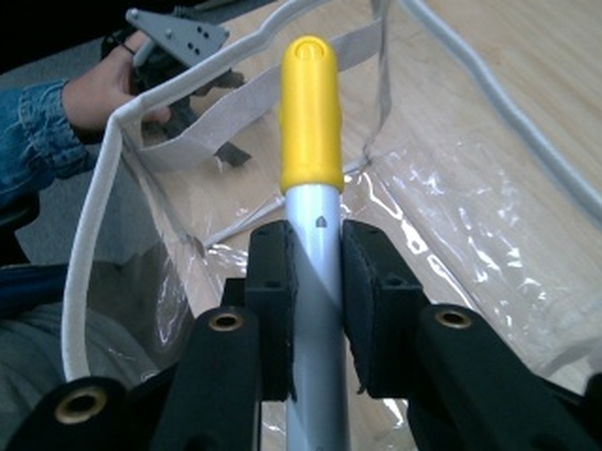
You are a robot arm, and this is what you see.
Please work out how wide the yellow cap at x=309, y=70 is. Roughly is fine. The yellow cap at x=309, y=70 is roughly 2 cm across.
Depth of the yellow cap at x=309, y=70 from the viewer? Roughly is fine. Along the camera's viewing axis, the yellow cap at x=309, y=70 is 13 cm out.
